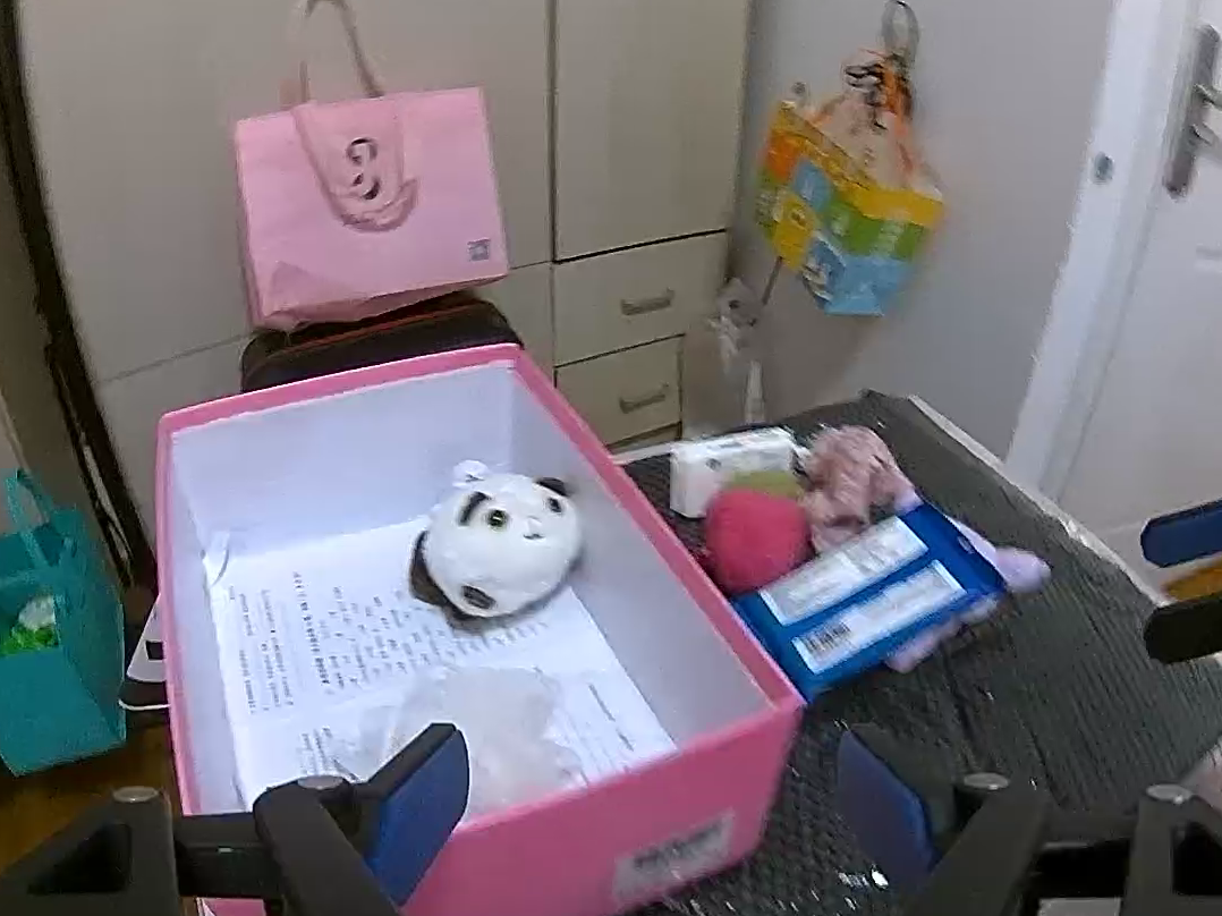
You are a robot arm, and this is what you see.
<question>In which direction, left or right, would the pink box at pixel (353, 454) travel across the frame if it were taken away from the middle?</question>
<answer>left</answer>
<question>Which side of the photo is the pink bag at pixel (372, 208) on, right or left?</question>
<answer>left</answer>
